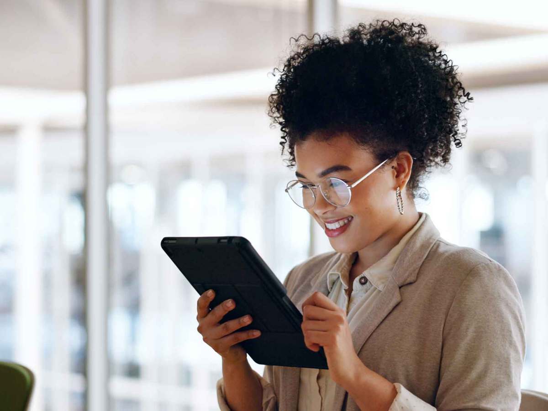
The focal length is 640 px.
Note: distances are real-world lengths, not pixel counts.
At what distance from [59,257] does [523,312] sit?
2817 mm

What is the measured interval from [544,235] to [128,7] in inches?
88.4

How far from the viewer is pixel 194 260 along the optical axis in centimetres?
122

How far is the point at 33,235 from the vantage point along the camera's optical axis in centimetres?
351

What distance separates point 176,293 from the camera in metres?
3.28

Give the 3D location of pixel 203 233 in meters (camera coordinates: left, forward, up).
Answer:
(0.35, 3.14, -0.14)

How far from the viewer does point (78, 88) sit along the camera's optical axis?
11.1 ft

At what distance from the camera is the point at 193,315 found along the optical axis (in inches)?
127

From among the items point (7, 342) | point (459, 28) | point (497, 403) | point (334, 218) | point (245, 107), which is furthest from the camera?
point (7, 342)

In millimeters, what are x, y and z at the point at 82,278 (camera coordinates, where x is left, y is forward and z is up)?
(993, 3330, -379)

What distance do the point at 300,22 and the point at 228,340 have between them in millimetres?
1858

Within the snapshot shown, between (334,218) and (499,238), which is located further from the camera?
(499,238)

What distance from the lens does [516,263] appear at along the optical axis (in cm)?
267

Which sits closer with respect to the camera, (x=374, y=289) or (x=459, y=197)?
(x=374, y=289)

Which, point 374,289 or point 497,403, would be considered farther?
point 374,289

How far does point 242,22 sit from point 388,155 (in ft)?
6.11

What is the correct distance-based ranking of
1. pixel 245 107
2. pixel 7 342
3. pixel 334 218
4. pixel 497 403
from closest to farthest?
pixel 497 403, pixel 334 218, pixel 245 107, pixel 7 342

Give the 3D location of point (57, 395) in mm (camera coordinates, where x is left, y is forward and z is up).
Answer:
(1188, 3521, -1043)

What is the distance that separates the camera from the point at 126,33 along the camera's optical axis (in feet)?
10.7

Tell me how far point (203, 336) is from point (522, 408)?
651mm

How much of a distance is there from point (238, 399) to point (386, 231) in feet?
1.64

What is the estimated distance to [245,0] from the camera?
2910mm

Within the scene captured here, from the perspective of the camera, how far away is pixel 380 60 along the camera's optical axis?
1.27 m
